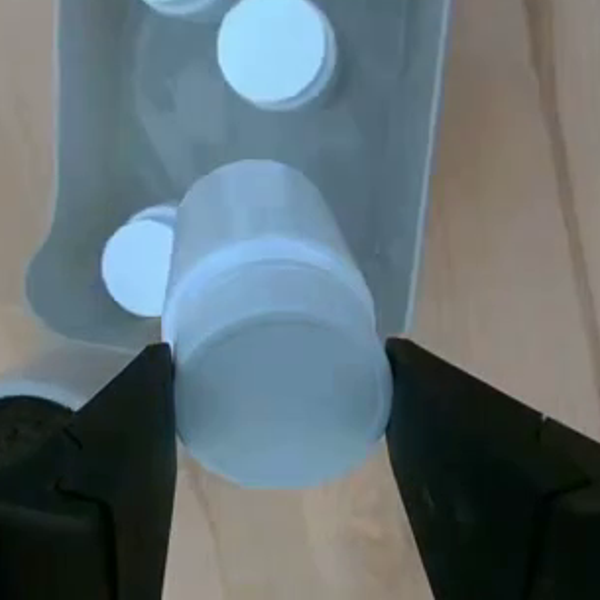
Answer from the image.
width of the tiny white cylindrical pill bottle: 36 mm.
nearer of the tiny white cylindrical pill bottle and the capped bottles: The tiny white cylindrical pill bottle.
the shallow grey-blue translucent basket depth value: 205 mm.
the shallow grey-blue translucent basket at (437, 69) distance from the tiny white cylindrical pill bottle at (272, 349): 143 mm.
